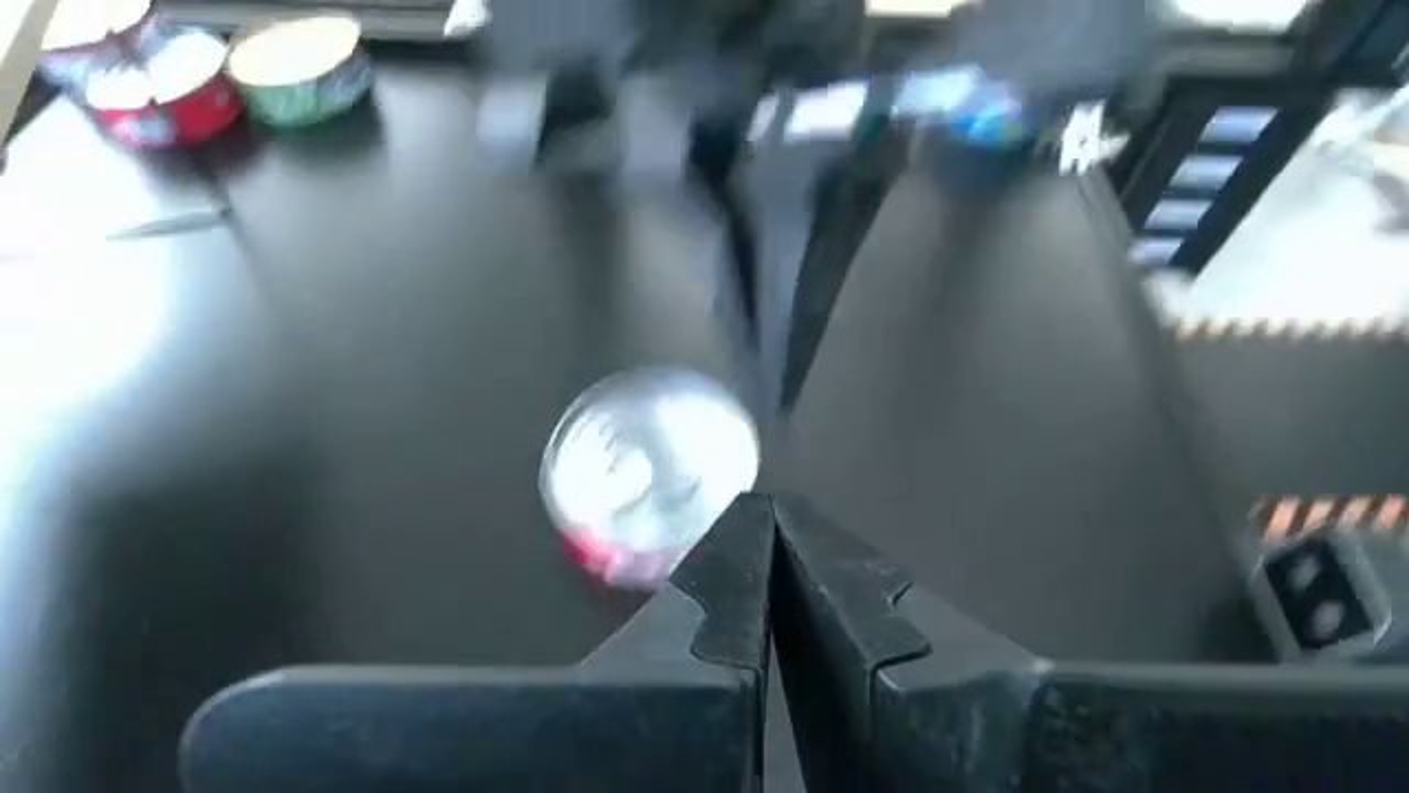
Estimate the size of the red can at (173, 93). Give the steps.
Actual span: about 8.4 cm
Edge pixels: (106, 128), (220, 70)
Apparent span = sqrt((220 - 106)^2 + (128 - 70)^2) = 128 px
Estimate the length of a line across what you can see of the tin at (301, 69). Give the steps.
Actual span: about 8.4 cm
Edge pixels: (238, 86), (364, 54)
Apparent span = sqrt((364 - 238)^2 + (86 - 54)^2) = 130 px
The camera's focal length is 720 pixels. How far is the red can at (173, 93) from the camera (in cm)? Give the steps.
Distance = focal length * actual span / apparent span = 720 * 8.4 / 128 = 47.2 cm
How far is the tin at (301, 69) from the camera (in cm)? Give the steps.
Distance = focal length * actual span / apparent span = 720 * 8.4 / 130 = 46.5 cm
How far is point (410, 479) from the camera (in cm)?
32.9
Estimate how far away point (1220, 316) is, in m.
1.642
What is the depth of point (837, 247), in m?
0.196
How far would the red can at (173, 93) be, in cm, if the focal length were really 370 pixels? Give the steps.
Distance = focal length * actual span / apparent span = 370 * 8.4 / 128 = 24.3 cm
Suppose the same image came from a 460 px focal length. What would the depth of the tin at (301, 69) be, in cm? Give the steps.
Distance = focal length * actual span / apparent span = 460 * 8.4 / 130 = 29.7 cm
